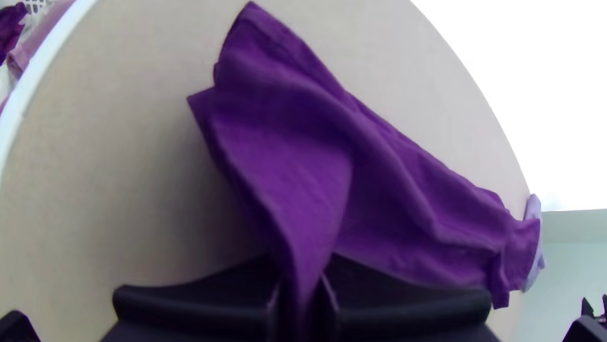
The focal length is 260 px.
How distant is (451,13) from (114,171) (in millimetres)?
474

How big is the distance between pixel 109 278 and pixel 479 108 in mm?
536

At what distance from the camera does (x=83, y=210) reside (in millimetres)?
101

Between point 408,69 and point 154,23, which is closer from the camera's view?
point 154,23

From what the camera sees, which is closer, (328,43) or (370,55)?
(328,43)

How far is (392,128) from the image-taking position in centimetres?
22.6

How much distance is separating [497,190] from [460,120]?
7.69 inches

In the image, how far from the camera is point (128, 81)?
121mm

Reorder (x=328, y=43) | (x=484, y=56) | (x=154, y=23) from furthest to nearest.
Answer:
(x=484, y=56) > (x=328, y=43) > (x=154, y=23)

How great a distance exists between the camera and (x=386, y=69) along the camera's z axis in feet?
0.78

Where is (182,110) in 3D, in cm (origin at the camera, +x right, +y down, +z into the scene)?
(-7.0, -3.6, 13.7)

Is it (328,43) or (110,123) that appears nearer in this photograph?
(110,123)

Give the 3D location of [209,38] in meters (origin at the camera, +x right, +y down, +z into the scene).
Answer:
(-0.061, -0.088, 0.149)

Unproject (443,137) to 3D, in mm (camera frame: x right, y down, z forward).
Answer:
(169, -42, 286)

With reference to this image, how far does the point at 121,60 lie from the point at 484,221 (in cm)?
37.6

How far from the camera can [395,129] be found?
0.23m

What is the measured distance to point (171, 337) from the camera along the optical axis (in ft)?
0.12

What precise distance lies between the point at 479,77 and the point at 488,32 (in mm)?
112

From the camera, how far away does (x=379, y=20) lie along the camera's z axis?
0.817 ft

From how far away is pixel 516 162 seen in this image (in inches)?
21.05

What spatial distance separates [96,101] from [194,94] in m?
0.06

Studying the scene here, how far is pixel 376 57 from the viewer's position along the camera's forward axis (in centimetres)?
23.4

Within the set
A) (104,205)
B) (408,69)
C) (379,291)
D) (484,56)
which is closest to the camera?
(379,291)
